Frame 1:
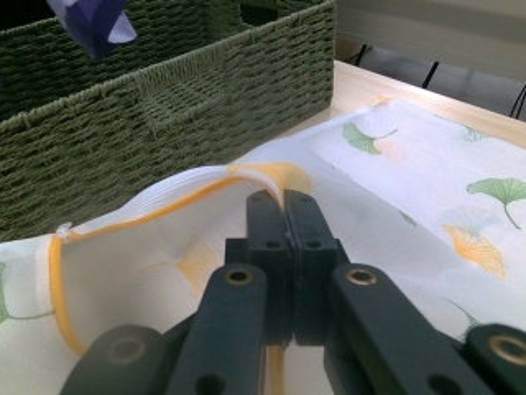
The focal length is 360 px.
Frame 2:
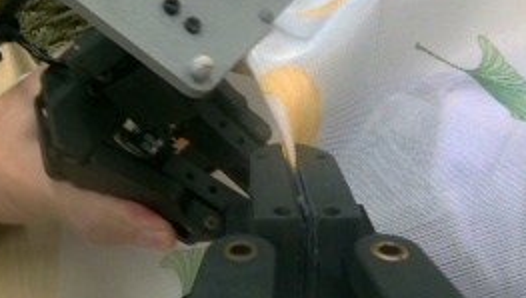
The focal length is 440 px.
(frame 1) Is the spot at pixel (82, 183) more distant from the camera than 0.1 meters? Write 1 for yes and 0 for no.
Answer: 1
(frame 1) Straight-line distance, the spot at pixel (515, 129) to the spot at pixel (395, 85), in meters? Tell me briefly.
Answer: Around 0.146 meters, point to point.
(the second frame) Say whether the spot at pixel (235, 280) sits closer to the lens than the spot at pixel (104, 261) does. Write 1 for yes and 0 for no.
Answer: 1
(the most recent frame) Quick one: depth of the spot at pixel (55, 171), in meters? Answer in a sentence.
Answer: The spot at pixel (55, 171) sits about 0.148 meters away.
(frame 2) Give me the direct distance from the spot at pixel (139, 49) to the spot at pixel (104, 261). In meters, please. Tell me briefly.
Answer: Straight line: 0.165 meters.
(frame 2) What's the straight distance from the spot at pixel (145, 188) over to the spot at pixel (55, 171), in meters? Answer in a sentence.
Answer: It's about 0.032 meters.
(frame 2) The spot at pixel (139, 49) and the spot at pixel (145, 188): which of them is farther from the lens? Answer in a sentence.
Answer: The spot at pixel (145, 188) is farther.
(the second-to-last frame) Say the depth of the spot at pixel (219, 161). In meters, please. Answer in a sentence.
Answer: I'd say 0.360 meters.
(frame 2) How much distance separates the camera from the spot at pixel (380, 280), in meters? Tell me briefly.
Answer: Approximately 0.063 meters.
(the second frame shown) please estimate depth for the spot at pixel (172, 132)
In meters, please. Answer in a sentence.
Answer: The camera is 0.153 meters from the spot at pixel (172, 132).
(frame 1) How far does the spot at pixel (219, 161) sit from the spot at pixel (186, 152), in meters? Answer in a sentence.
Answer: My estimate is 0.041 meters.
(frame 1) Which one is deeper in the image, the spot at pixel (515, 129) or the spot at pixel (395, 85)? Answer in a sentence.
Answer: The spot at pixel (395, 85) is further.
